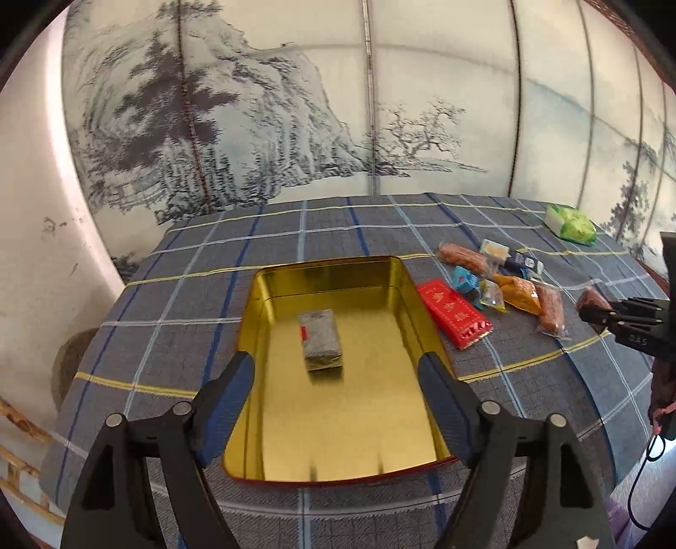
Tell me which of the surface at (152,452) and the surface at (217,475) sits nearer to the lens.
=> The surface at (152,452).
Tell me which of the surface at (375,291) and the surface at (457,183) sits nearer to the lens.
=> The surface at (375,291).
Tell me which of the surface at (541,261) and the surface at (472,109) sits nearer to the lens.
=> The surface at (541,261).
